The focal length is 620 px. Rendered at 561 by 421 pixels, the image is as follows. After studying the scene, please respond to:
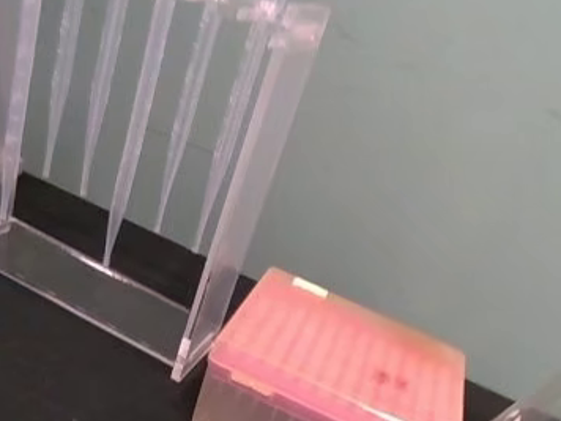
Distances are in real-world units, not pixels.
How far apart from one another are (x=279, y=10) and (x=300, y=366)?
0.16 m

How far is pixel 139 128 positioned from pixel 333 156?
420 mm

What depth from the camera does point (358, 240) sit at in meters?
0.74

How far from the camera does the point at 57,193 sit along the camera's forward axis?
1.525ft

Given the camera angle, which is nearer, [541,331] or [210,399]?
[210,399]

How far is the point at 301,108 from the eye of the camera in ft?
2.29

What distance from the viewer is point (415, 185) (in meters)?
0.70

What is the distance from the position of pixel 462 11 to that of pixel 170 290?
0.41 metres

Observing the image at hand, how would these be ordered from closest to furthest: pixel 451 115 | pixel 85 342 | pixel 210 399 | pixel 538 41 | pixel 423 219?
pixel 210 399
pixel 85 342
pixel 538 41
pixel 451 115
pixel 423 219

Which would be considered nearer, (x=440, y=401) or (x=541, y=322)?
(x=440, y=401)

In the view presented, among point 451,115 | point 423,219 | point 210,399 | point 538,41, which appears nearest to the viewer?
point 210,399

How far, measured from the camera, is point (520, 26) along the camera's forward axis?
2.006 feet

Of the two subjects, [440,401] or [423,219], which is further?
[423,219]

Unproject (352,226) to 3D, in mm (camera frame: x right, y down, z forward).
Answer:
(84, 19, 738)

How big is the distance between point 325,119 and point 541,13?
23.2 centimetres

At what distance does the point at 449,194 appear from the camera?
0.69 metres

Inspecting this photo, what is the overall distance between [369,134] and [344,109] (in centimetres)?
3.9

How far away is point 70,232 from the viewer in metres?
0.43

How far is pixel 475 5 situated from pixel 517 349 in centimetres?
38.9

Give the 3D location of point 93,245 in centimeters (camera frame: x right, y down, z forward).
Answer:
(-12.7, 2.4, 41.6)

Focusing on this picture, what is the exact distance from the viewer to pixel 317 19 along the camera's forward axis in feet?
0.95

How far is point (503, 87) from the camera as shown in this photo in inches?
25.02

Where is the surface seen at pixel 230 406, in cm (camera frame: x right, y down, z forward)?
(-2.4, 9.4, 29.2)
